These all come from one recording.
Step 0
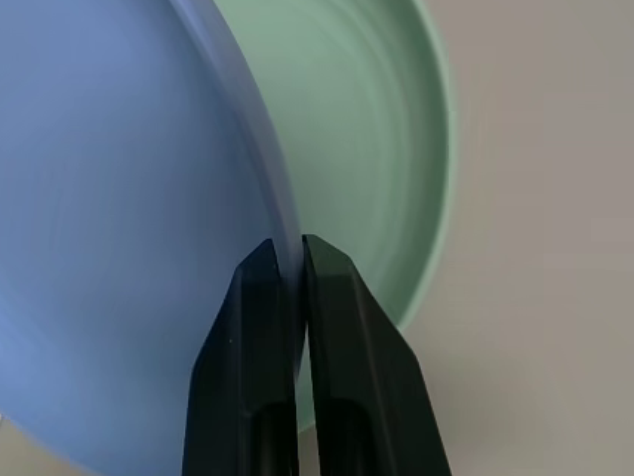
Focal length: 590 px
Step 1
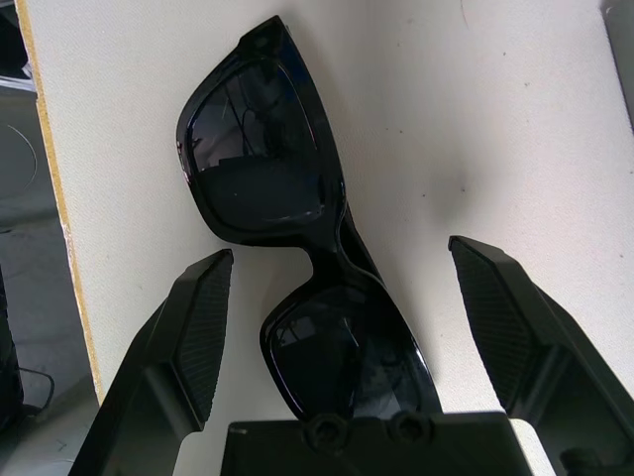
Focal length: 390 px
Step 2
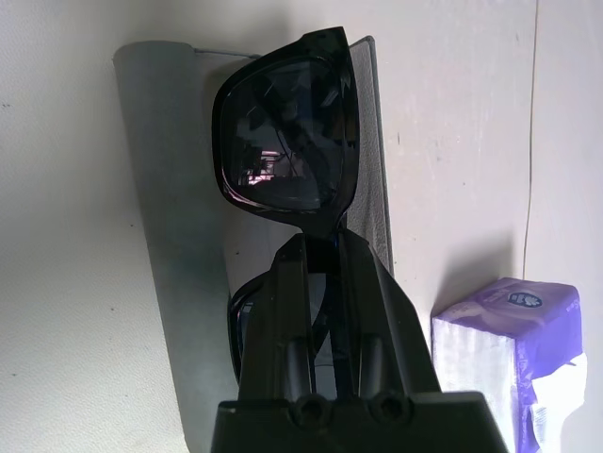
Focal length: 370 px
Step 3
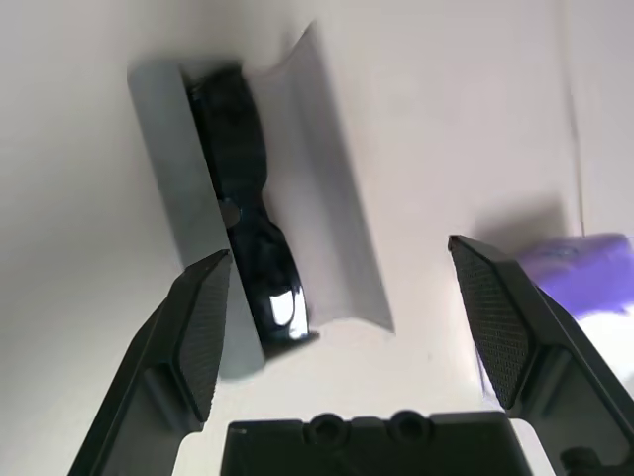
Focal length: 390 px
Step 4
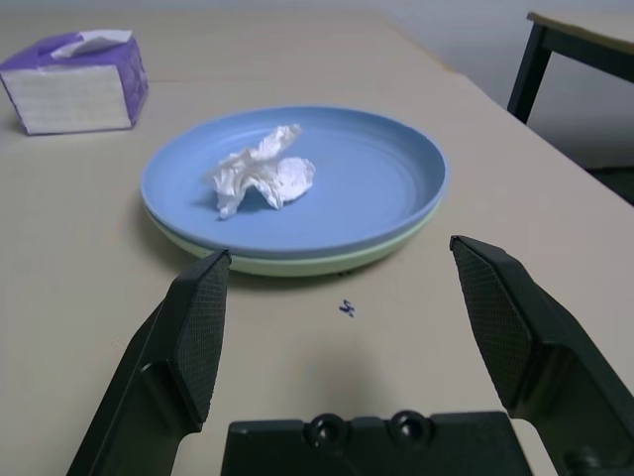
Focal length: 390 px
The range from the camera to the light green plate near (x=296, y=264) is 0.208 meters.
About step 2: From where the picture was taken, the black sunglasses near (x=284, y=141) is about 0.120 meters away.
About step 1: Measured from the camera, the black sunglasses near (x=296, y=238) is 0.140 meters away.
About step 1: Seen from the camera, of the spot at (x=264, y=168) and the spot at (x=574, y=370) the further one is the spot at (x=264, y=168).
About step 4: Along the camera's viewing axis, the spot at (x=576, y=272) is 0.255 meters out.
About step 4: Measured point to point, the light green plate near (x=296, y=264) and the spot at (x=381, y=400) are 0.079 meters apart.
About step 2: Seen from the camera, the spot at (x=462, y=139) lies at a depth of 0.267 meters.
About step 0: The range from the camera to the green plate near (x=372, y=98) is 0.195 meters.
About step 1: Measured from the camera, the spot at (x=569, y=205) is 0.147 meters away.
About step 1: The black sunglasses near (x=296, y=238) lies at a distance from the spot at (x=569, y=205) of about 0.104 meters.
